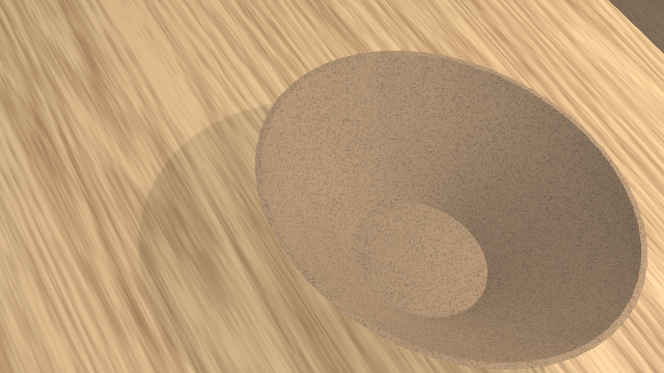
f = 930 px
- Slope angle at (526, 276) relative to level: 42 degrees
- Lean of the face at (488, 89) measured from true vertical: 40 degrees
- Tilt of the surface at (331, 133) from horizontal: 44 degrees
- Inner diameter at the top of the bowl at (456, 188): 19 cm
